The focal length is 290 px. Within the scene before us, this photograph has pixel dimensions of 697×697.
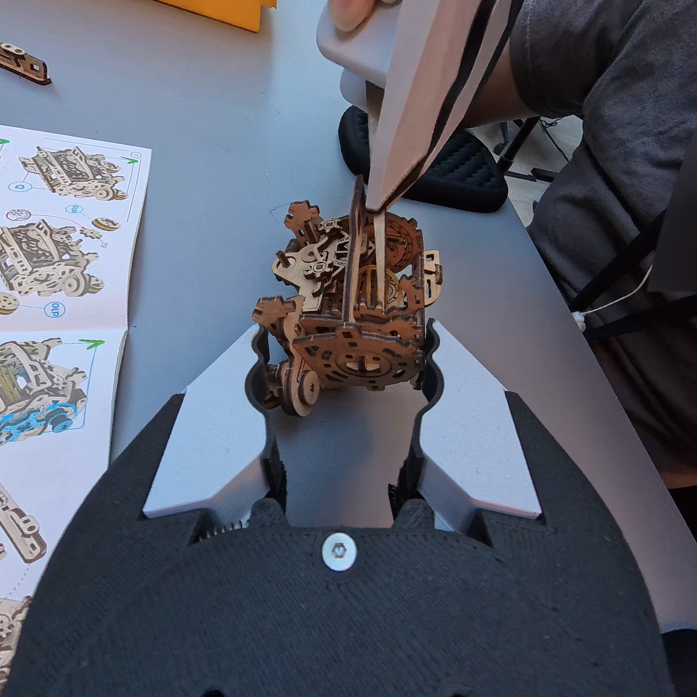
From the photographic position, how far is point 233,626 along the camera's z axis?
4.2 centimetres

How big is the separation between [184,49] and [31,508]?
0.40 m

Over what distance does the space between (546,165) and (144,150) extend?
2.87 m

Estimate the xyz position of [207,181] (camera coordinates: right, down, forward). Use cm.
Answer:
(-10.4, -12.3, 21.6)

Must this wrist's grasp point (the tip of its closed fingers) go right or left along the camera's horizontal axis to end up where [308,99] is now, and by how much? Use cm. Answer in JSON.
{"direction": "left", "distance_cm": 4.2}

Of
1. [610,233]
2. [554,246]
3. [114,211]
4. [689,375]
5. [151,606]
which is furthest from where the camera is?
[554,246]

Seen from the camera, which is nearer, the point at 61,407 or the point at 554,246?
the point at 61,407

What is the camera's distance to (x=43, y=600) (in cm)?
4.8

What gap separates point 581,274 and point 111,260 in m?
0.38

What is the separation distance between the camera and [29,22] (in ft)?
0.78

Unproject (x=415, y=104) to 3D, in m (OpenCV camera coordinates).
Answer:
(0.022, -0.082, 0.098)

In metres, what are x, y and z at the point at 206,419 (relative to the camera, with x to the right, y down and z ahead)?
(-0.039, 0.020, 0.081)

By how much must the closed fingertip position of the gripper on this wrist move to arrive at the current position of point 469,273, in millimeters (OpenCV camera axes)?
(106, -51, 103)

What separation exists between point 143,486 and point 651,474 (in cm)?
30.5

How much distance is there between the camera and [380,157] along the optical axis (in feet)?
0.35

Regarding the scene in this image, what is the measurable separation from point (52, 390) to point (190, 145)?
203 millimetres

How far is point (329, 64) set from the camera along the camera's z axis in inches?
14.28

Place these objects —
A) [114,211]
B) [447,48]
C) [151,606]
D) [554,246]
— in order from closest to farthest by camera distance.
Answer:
[151,606]
[447,48]
[114,211]
[554,246]

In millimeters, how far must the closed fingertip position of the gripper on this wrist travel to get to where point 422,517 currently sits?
107

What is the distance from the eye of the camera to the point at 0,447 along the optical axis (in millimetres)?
114

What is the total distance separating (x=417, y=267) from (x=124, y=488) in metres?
0.15

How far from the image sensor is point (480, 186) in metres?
0.29

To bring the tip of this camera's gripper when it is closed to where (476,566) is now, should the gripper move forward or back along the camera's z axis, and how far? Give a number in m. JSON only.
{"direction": "back", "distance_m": 0.104}

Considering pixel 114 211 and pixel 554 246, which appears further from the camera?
pixel 554 246

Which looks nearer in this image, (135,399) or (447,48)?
(447,48)

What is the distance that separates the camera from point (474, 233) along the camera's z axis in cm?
28.6

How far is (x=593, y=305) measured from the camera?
271 millimetres
